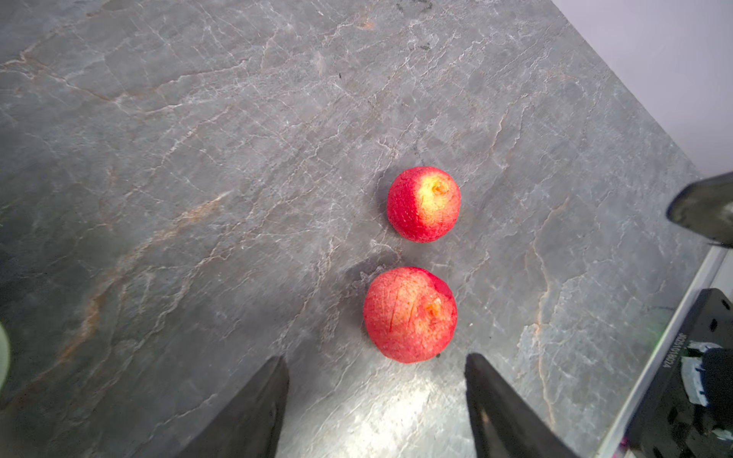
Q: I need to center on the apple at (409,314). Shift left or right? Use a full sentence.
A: To center on the apple at (409,314), the arm must translate right.
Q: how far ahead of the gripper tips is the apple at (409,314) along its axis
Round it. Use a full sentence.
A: Along where the gripper points, the separation between its tips and the apple at (409,314) is 5 centimetres.
